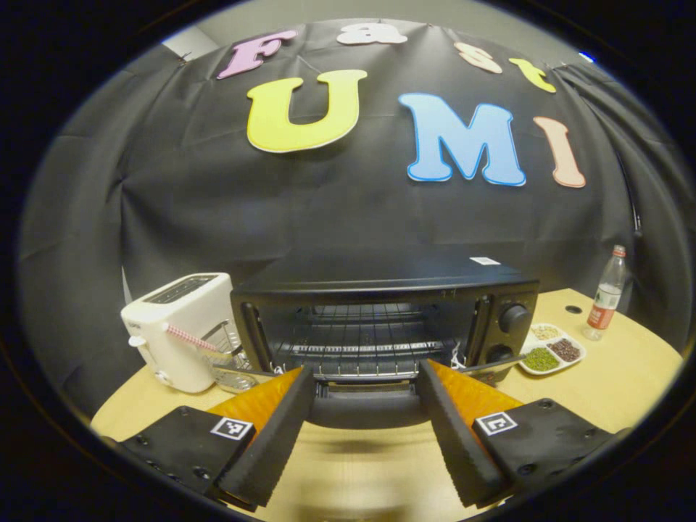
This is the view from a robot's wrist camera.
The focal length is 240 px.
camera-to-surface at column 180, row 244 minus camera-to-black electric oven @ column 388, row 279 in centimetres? 31.8
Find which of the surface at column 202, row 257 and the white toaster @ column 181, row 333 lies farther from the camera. surface at column 202, row 257
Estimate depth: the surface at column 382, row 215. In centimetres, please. 53.5
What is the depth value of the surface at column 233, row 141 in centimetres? 49.5
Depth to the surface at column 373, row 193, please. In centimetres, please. 52.4
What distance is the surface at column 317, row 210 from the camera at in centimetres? 53.6
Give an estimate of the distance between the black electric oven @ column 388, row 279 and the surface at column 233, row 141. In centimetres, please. 58.7
